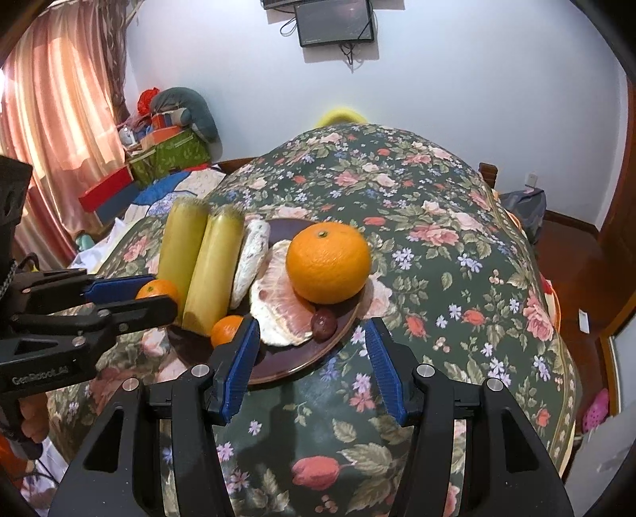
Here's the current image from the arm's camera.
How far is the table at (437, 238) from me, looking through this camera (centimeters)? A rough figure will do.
around 25cm
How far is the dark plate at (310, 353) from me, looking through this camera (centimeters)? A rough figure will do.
around 16cm
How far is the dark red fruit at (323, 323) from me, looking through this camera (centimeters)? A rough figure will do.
around 18cm
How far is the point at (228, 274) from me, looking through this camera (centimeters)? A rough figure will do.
around 19cm
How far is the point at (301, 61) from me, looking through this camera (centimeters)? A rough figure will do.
around 104cm
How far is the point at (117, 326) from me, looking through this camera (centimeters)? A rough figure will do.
around 9cm
